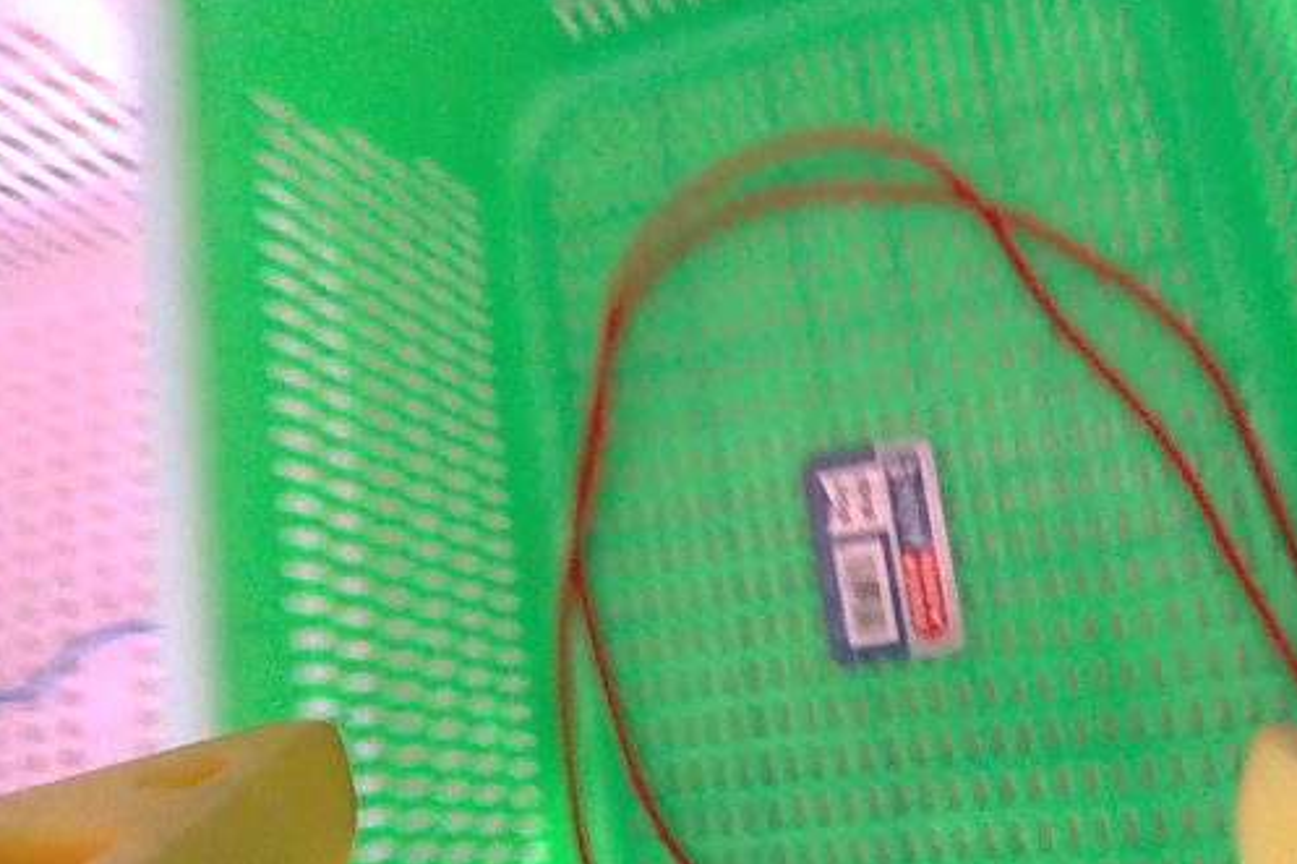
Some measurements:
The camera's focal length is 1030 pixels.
[request] in the picture, is the green basket at column 1240, row 30 down or up relative to the small tag?
[reply] Up
[request] Is the green basket at column 1240, row 30 to the left or right of the small tag in the image?
[reply] Right
[request] Is the small tag under 0.02 metres wide?
[reply] No
